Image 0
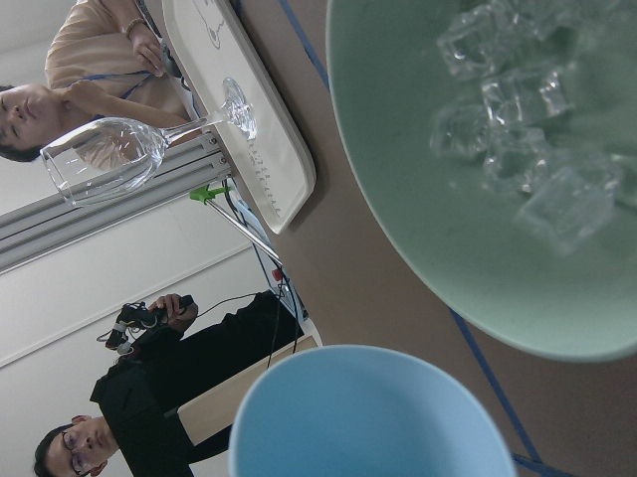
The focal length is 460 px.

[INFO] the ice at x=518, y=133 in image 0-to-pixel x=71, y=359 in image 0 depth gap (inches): 84
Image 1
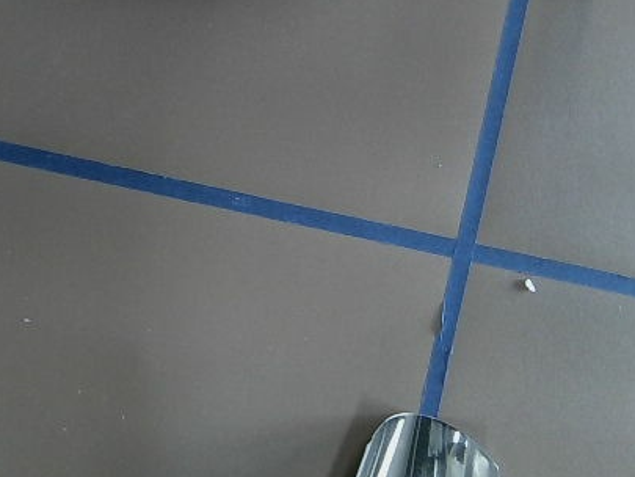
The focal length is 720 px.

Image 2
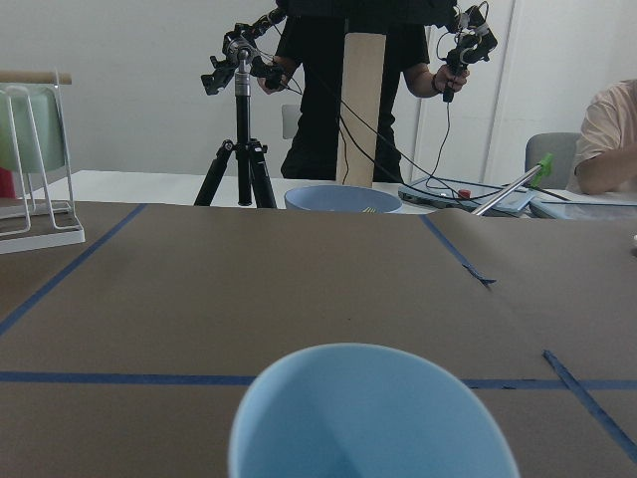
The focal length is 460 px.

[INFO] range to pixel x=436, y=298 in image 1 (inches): 15
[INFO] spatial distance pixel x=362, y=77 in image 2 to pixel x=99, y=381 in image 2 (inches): 42
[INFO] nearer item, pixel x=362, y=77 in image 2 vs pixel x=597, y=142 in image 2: pixel x=362, y=77 in image 2
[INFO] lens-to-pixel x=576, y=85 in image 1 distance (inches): 16
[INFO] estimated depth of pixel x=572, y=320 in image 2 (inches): 16
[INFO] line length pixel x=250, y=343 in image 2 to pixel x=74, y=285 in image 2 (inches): 7
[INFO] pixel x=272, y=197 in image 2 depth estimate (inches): 28
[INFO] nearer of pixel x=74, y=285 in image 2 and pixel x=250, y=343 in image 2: pixel x=250, y=343 in image 2
